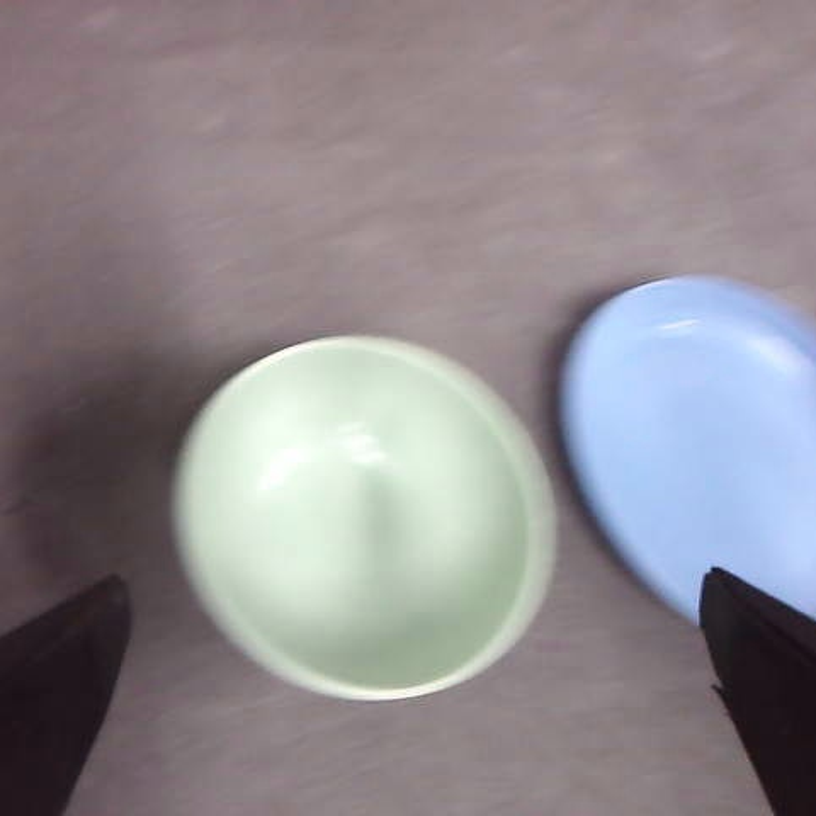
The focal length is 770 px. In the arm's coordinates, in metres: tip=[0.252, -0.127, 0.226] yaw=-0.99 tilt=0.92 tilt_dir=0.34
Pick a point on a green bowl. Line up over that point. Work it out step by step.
Green bowl: at (364, 514)
Where the gripper would land: (263, 745)
Offset right in the picture: about 0.033 m
Offset up in the picture: about 0.093 m
Picture right, in the arm's axes = (cos(yaw), sin(yaw)) = (cos(-0.99), sin(-0.99)) = (0.549, -0.836)
Picture up, in the arm's axes = (-sin(yaw), cos(yaw)) = (0.836, 0.549)
Move = offset right * picture right + offset up * picture up = 0.033 * (0.549, -0.836) + 0.093 * (0.836, 0.549) = (0.096, 0.023) m
Target = tip + move = (0.252, -0.127) + (0.096, 0.023) = (0.348, -0.104) m
Distance to move = sqrt(0.096^2 + 0.023^2) = 0.099 m
Lined up before the move (within 0.02 m)? 0.099 >= 0.02, so no
